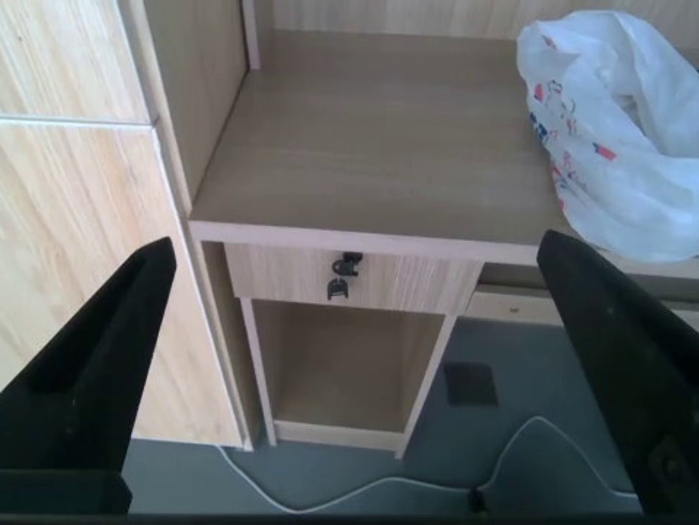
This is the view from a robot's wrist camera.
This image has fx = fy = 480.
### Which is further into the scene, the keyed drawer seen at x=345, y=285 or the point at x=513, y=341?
The more distant is the point at x=513, y=341.

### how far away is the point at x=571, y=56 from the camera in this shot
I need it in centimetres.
51.2 centimetres or so.

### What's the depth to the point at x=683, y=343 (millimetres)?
It's 91 millimetres away.

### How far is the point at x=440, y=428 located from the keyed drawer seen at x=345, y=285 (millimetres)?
It's about 696 millimetres.

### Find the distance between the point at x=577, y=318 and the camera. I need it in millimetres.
The point at x=577, y=318 sits about 116 millimetres away.

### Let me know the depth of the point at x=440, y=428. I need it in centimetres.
The depth is 111.2 centimetres.

